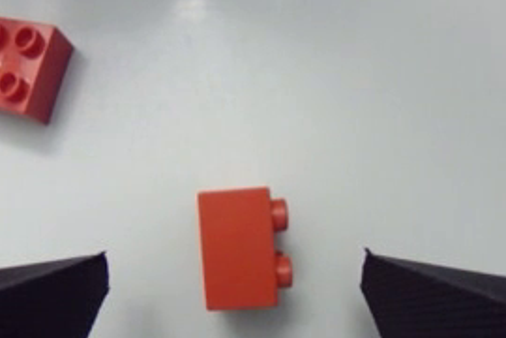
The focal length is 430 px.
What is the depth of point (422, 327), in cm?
8.0
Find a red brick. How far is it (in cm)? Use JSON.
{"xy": [240, 246], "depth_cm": 10.7}
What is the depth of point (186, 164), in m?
0.143
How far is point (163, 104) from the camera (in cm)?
14.5
